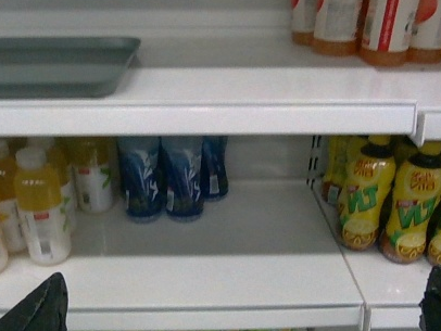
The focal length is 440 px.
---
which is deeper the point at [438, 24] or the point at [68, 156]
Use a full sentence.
Between the point at [438, 24] and the point at [68, 156], the object deeper in the scene is the point at [68, 156].
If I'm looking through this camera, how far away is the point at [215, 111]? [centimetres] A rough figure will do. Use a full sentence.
From where the picture was taken, the point at [215, 111] is about 45 centimetres away.
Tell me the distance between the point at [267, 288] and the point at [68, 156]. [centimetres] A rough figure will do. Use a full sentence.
Going straight from the point at [267, 288] to the point at [68, 156] covers 39 centimetres.
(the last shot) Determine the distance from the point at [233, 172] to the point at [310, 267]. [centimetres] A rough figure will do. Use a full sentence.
The distance from the point at [233, 172] to the point at [310, 267] is 28 centimetres.
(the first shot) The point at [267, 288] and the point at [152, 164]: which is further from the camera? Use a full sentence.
Of the point at [267, 288] and the point at [152, 164], the more remote from the camera is the point at [152, 164].
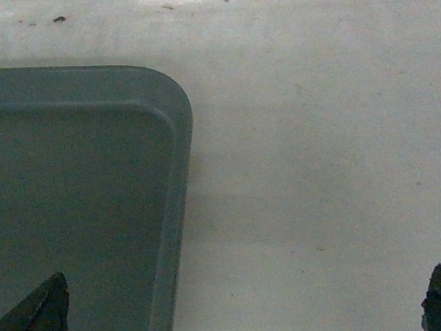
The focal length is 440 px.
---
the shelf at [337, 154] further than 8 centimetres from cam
Yep.
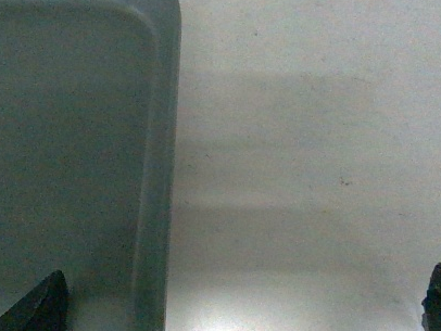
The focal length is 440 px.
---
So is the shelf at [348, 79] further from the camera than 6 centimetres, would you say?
Yep.
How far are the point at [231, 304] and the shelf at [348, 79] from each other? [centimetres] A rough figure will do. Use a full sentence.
The segment joining the point at [231, 304] and the shelf at [348, 79] has a length of 8 centimetres.
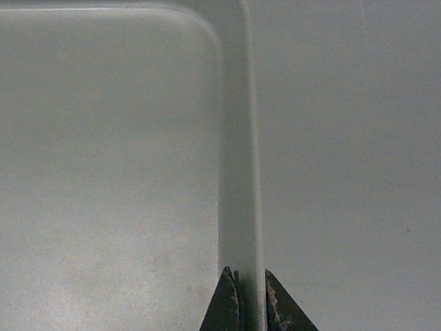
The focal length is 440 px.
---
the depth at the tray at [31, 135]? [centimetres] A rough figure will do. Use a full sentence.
From the viewpoint of this photo, the tray at [31, 135] is 13 centimetres away.
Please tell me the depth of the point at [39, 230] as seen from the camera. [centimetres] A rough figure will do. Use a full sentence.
Seen from the camera, the point at [39, 230] lies at a depth of 11 centimetres.
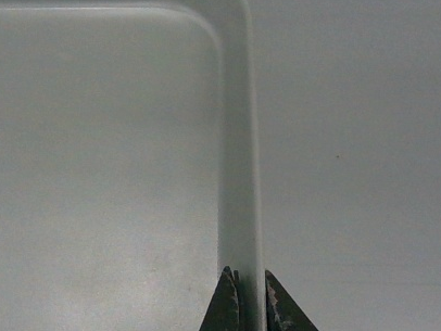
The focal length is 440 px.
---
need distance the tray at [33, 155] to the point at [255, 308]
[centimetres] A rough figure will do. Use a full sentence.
The point at [255, 308] lies at a distance from the tray at [33, 155] of about 8 centimetres.
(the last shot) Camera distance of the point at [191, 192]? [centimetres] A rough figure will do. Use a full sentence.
The estimated depth of the point at [191, 192] from the camera is 12 centimetres.
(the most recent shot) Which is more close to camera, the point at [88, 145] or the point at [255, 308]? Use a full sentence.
Looking at the point at [88, 145] and the point at [255, 308], the camera sits closer to the point at [255, 308].
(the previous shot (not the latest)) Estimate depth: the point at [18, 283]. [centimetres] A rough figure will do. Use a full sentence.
Along the camera's viewing axis, the point at [18, 283] is 10 centimetres out.
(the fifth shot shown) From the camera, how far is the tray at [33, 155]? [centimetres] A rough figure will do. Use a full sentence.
The range from the camera to the tray at [33, 155] is 12 centimetres.
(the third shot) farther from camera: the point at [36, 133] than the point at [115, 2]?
Nope.
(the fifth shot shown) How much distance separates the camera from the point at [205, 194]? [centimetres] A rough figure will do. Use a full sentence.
The distance from the camera to the point at [205, 194] is 12 centimetres.
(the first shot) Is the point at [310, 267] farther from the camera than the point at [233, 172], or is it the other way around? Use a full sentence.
Of the pair the point at [310, 267] and the point at [233, 172], the one farther out is the point at [233, 172].
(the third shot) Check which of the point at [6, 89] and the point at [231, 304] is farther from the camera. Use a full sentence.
Looking at the point at [6, 89] and the point at [231, 304], the one further back is the point at [6, 89].
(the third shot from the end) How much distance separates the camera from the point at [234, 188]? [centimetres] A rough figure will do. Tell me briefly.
The depth of the point at [234, 188] is 12 centimetres.
